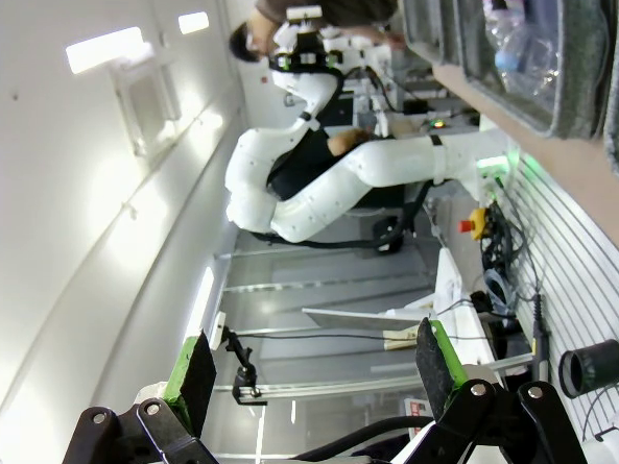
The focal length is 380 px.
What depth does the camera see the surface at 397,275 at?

I'd estimate 4240 millimeters.

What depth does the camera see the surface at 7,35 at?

I'd estimate 1363 millimeters.

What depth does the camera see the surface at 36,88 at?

I'd estimate 1631 millimeters.

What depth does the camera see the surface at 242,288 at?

I'd estimate 4058 millimeters.

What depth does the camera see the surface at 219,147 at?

I'd estimate 4401 millimeters.

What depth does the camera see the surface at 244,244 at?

I'd estimate 4622 millimeters.

